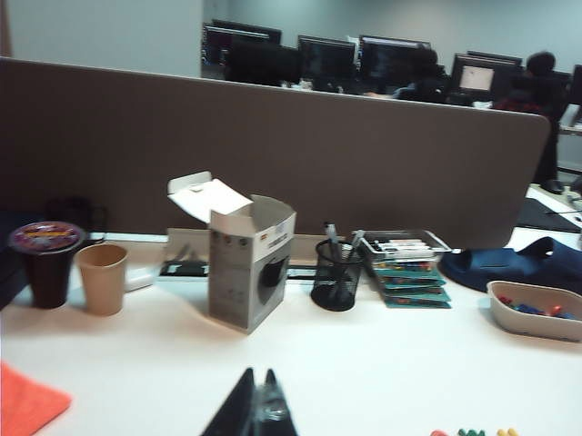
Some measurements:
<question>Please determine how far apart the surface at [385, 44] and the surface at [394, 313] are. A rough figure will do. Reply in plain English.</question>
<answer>Roughly 332 cm.</answer>
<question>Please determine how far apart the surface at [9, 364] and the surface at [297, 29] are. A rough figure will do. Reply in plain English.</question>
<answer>Roughly 418 cm.</answer>
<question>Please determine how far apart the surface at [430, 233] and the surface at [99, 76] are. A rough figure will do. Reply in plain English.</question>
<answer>Roughly 70 cm.</answer>
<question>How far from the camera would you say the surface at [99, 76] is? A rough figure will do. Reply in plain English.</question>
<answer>Around 73 cm.</answer>
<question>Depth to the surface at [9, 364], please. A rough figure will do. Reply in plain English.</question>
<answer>It's about 53 cm away.</answer>
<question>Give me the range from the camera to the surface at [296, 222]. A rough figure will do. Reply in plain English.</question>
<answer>The surface at [296, 222] sits about 89 cm away.</answer>
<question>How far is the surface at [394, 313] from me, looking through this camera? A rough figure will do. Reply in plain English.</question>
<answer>Roughly 74 cm from the viewpoint.</answer>
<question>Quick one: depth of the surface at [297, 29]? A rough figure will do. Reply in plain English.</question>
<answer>Depth: 413 cm.</answer>
